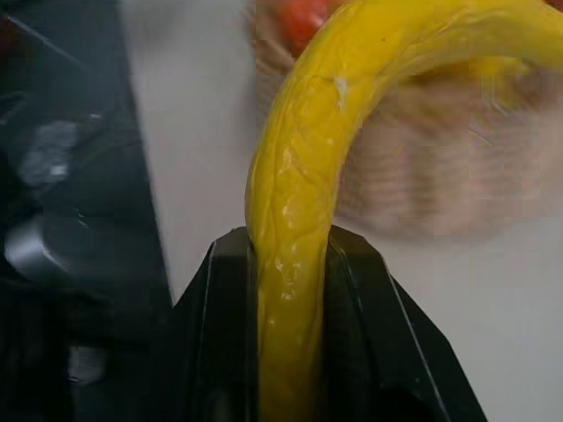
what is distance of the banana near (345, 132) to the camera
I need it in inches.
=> Depth: 3.3 in.
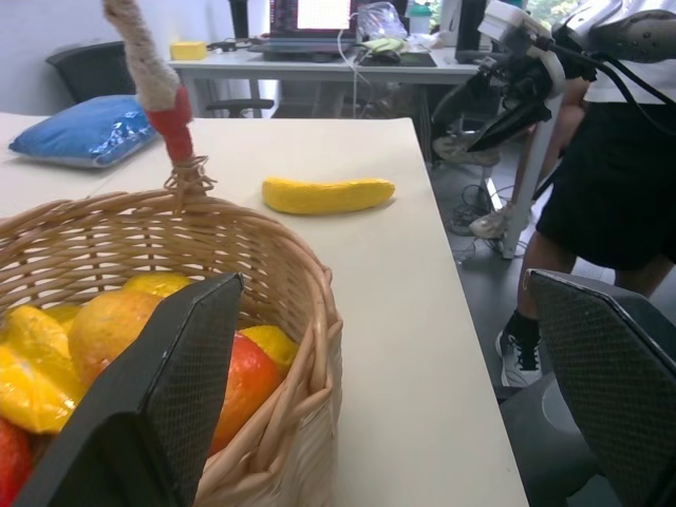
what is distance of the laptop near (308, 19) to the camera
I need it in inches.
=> Depth: 53.2 in.
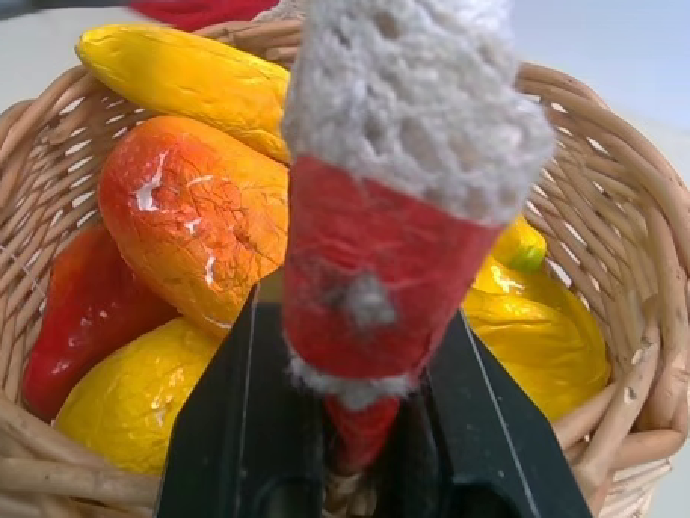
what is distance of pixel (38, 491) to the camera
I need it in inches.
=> Depth: 3.6 in.
